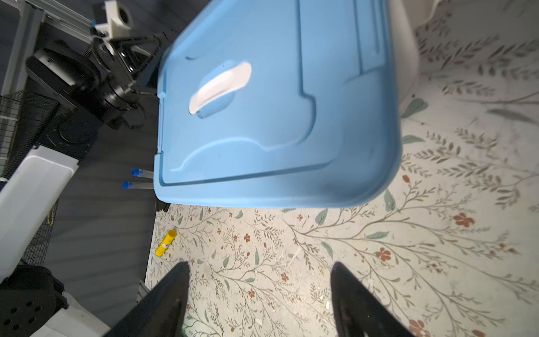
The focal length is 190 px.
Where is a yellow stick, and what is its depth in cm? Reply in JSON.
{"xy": [166, 243], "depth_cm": 57.2}
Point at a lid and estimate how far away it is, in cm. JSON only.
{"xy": [277, 116], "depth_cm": 15.2}
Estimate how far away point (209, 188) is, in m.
0.195
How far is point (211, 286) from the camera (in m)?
0.446
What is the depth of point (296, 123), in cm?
14.0
